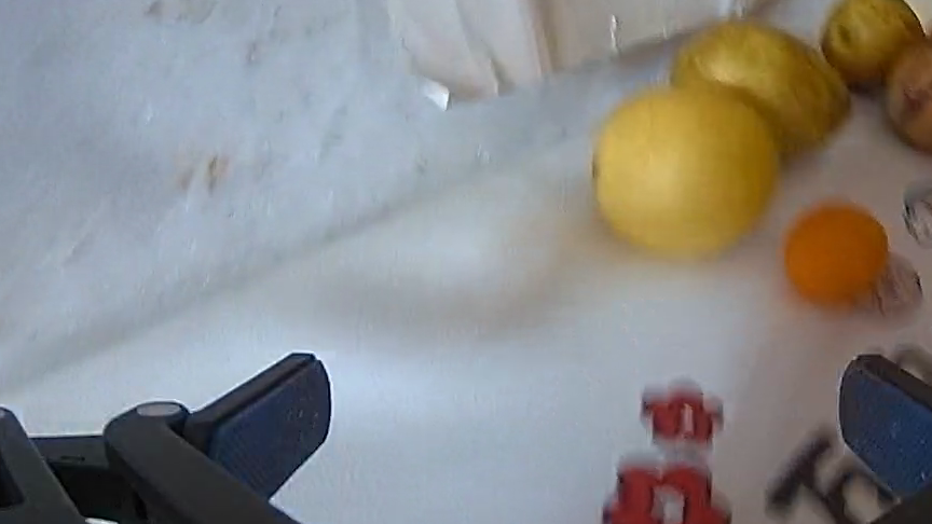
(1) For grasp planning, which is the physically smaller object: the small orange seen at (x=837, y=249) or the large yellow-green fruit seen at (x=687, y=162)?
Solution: The small orange
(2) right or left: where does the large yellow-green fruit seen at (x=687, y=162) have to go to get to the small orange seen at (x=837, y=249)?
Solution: Right
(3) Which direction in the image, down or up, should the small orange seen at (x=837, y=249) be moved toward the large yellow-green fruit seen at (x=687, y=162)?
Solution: Up
